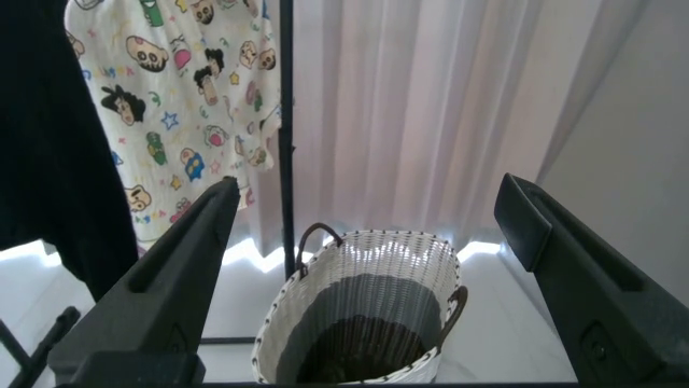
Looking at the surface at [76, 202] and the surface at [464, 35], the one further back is the surface at [464, 35].
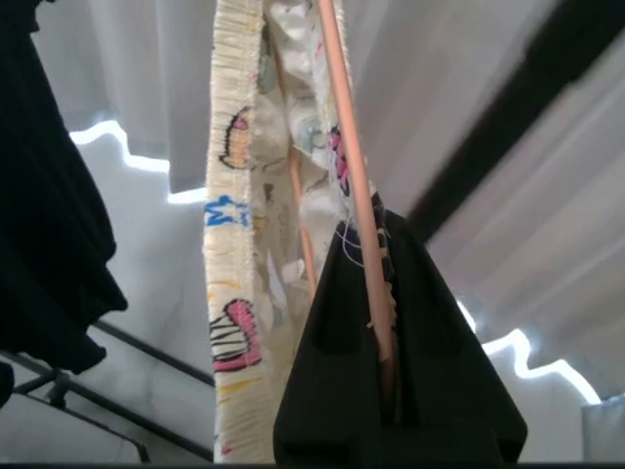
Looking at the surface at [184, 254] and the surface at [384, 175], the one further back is the surface at [184, 254].
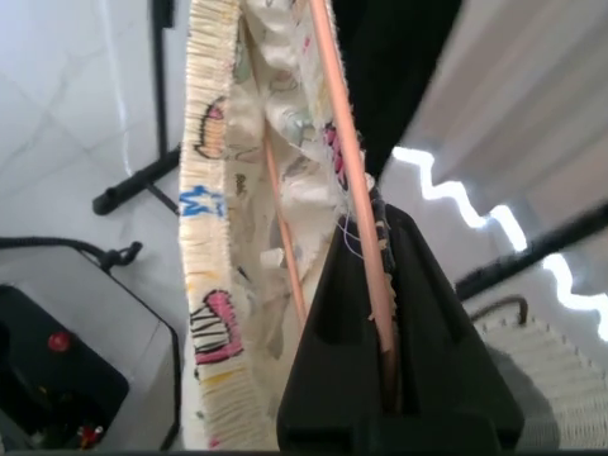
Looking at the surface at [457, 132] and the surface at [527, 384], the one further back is the surface at [457, 132].
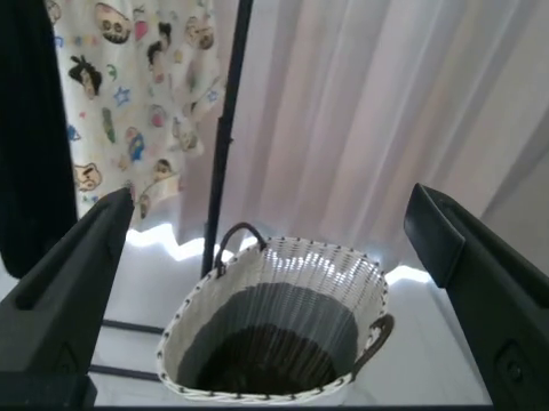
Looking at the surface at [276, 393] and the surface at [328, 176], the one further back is the surface at [328, 176].
